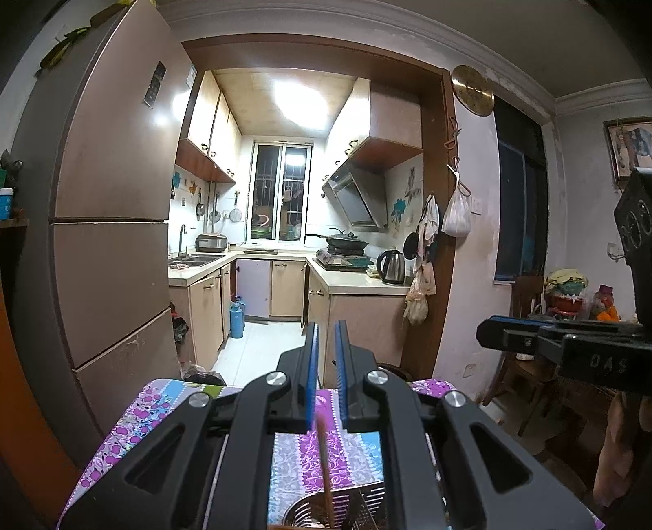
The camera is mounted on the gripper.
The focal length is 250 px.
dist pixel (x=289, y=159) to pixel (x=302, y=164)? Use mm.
Somewhere around 195 mm.
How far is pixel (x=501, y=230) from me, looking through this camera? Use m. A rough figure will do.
Close to 1.26 m.
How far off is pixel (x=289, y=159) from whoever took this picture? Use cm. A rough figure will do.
About 311 cm.
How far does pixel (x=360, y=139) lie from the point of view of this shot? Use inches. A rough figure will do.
Maybe 57 in.
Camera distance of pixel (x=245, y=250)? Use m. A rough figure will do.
Approximately 2.87 m.
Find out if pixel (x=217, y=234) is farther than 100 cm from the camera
yes
